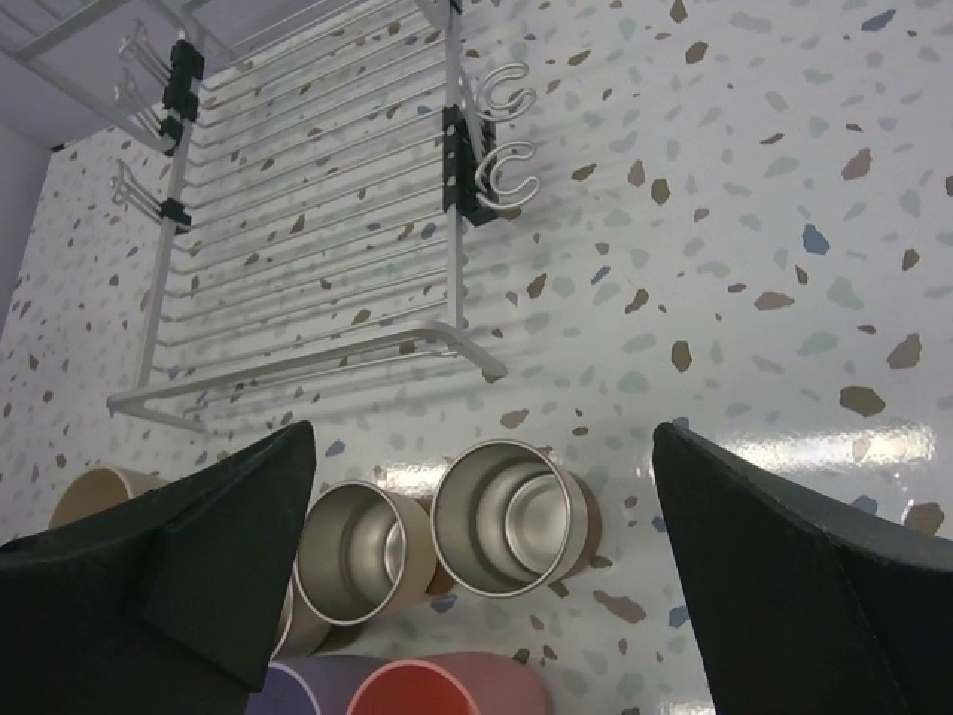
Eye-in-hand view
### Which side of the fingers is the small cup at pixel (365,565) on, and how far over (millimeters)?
81 millimeters to the left

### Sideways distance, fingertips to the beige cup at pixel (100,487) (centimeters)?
25 centimeters to the left

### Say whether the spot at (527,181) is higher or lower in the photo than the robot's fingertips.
higher

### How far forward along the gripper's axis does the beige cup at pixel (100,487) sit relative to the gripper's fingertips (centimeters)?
10 centimeters

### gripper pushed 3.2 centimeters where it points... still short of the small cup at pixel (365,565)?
yes

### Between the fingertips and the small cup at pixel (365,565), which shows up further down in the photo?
the small cup at pixel (365,565)

